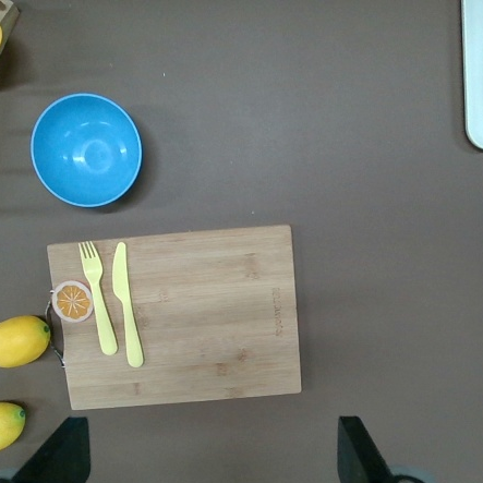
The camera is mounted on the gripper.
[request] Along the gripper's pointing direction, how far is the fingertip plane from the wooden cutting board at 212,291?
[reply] 41.3cm
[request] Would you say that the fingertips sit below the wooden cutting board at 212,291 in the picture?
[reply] yes
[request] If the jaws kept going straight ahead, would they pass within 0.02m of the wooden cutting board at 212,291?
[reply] no
